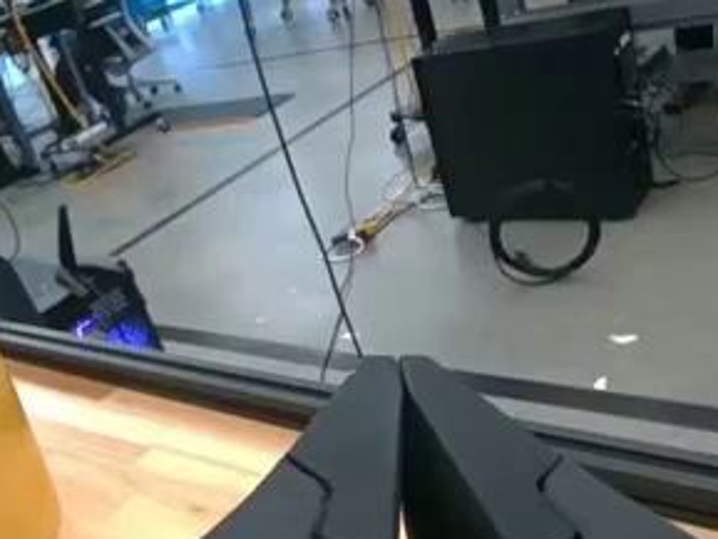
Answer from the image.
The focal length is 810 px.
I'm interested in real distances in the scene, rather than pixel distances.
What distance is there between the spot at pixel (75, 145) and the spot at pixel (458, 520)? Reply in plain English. 4.88 metres
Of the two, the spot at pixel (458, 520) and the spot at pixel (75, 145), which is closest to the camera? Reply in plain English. The closer one is the spot at pixel (458, 520).
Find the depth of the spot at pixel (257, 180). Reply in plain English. Roughly 3.60 metres from the viewpoint.
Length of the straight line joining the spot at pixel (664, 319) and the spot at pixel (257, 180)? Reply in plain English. 2.10 metres
